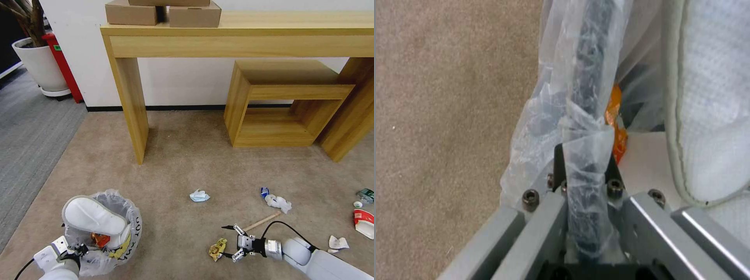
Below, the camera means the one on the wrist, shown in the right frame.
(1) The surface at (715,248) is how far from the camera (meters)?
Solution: 0.067 meters
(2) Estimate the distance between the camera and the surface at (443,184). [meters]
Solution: 0.312 meters
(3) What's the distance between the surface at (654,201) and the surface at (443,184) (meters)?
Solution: 0.332 meters
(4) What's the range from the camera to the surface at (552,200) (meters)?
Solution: 0.089 meters
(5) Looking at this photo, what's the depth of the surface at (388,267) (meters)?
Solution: 0.282 meters
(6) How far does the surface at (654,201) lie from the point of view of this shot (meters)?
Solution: 0.085 meters
